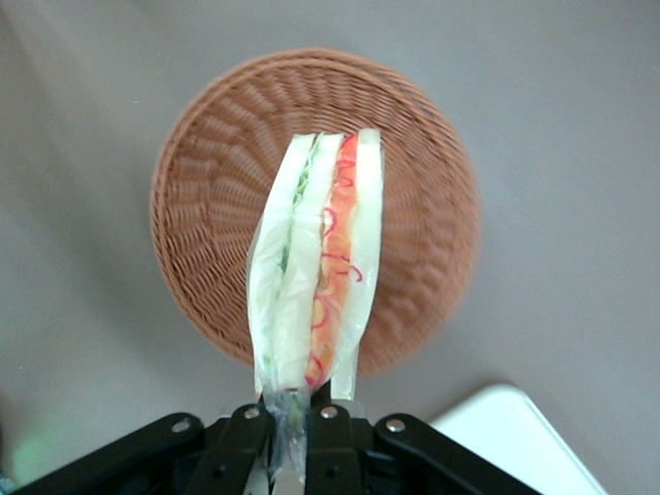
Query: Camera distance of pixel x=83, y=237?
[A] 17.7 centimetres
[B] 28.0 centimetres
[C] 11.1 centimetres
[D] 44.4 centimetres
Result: D
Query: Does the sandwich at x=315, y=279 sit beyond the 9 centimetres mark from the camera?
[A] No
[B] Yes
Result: B
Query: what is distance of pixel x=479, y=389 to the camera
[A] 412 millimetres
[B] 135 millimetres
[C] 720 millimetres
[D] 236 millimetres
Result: A
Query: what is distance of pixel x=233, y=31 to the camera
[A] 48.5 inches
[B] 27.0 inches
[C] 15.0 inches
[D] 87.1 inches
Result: C
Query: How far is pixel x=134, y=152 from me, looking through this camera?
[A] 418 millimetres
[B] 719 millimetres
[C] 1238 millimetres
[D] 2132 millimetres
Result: A
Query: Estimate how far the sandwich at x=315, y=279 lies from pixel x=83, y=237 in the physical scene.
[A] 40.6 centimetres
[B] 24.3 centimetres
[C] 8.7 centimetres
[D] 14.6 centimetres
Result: A
